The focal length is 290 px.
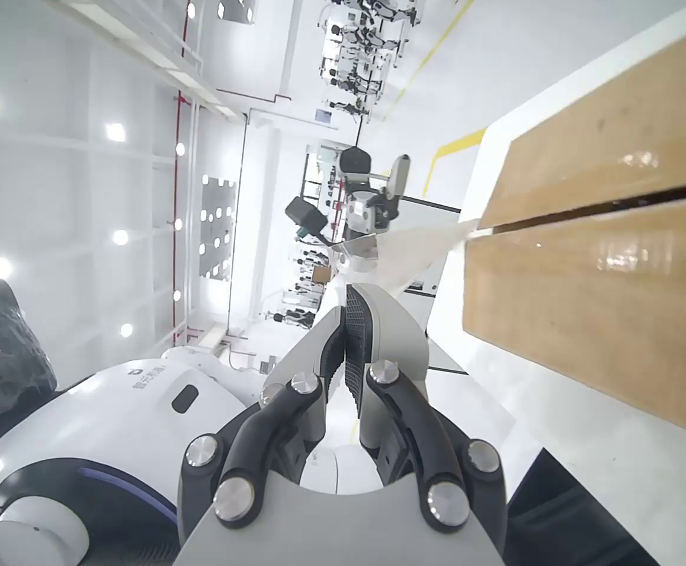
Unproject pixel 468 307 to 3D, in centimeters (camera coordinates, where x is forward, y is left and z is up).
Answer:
(36.7, -16.0, -3.8)

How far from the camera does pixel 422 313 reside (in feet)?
3.970

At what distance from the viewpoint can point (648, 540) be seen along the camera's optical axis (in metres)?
0.240

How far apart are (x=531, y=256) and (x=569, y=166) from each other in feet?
0.287

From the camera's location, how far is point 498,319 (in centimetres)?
30.7

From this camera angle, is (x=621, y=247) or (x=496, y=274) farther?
(x=496, y=274)

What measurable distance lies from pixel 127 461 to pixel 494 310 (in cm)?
44.9

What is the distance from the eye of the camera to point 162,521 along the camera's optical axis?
1.013ft

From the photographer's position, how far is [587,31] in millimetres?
1221

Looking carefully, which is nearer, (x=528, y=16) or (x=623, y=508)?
(x=623, y=508)

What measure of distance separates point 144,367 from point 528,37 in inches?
99.14

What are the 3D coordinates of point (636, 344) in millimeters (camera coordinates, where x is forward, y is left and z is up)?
(169, -184, -39)

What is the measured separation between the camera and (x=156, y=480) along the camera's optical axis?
314 mm

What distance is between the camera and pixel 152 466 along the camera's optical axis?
322 millimetres

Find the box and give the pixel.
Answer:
(592,283)

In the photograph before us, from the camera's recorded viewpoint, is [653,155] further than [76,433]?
No

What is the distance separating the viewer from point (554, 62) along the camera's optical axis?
4.671ft

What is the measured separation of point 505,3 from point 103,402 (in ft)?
10.340
